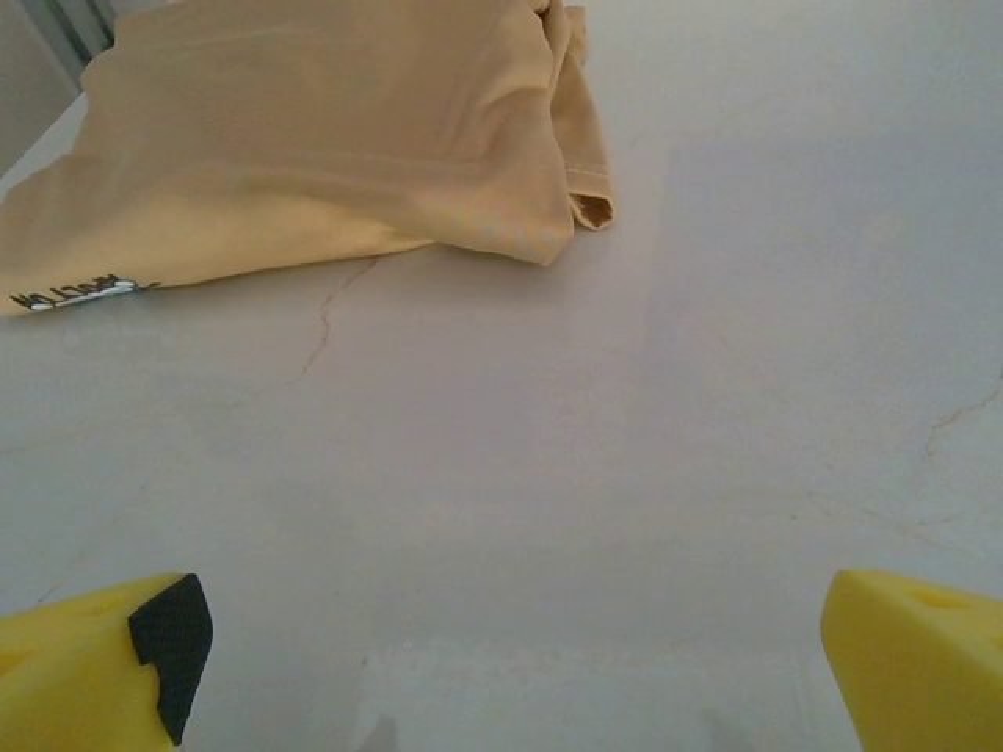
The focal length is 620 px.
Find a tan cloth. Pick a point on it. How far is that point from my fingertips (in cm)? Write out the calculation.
Where the fingertips would meet: at (512, 604), depth ≈ 9.4 cm
Tan cloth: at (262, 133), depth ≈ 21.5 cm
Ahead = object depth − fingertip depth = 21.5 − 9.4 = 12.1 cm
Right of the fingertips ≈ -8.6 cm
Down from the fingertips ≈ -12.0 cm
Distance = √(ahead² + right² + down²) = √(12.1² + (-8.6)² + (-12.0)²) = 19.1 cm
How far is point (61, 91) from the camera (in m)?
0.372
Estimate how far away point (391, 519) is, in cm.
16.3
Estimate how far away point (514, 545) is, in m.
0.156
